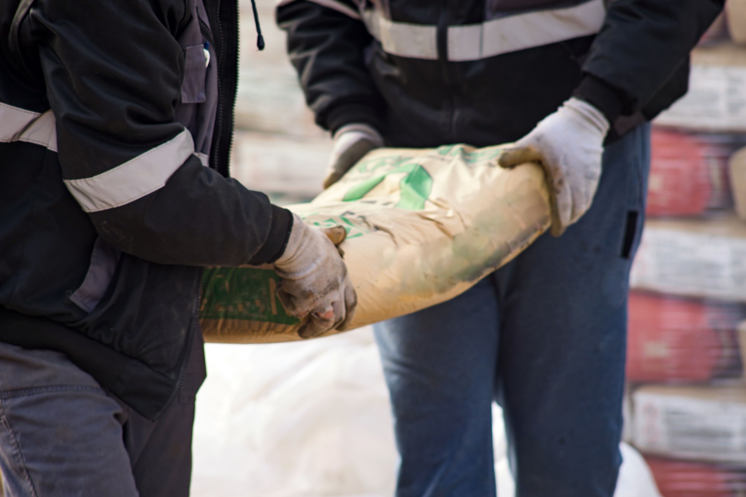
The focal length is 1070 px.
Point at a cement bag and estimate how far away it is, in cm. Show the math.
Location: (397, 237)
Endpoints: (203, 317), (543, 177)
Apparent size = sqrt((543 - 203)^2 + (317 - 177)^2) = 368 px
Actual size: about 52.7 cm
Distance = focal length * actual size / apparent size = 1070 * 52.7 / 368 = 153.2 cm
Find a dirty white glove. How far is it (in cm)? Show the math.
Location: (565, 157)
Endpoints: (559, 235), (569, 99)
Apparent size = sqrt((569 - 559)^2 + (235 - 99)^2) = 136 px
Actual size: about 20.1 cm
Distance = focal length * actual size / apparent size = 1070 * 20.1 / 136 = 158.1 cm
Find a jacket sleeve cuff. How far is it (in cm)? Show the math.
Location: (274, 237)
Endpoints: (263, 263), (286, 209)
Apparent size = sqrt((286 - 263)^2 + (263 - 209)^2) = 59 px
Actual size: about 7.2 cm
Distance = focal length * actual size / apparent size = 1070 * 7.2 / 59 = 130.6 cm
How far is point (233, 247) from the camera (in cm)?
126.5
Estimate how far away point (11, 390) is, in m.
1.230
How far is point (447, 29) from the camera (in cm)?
166.5
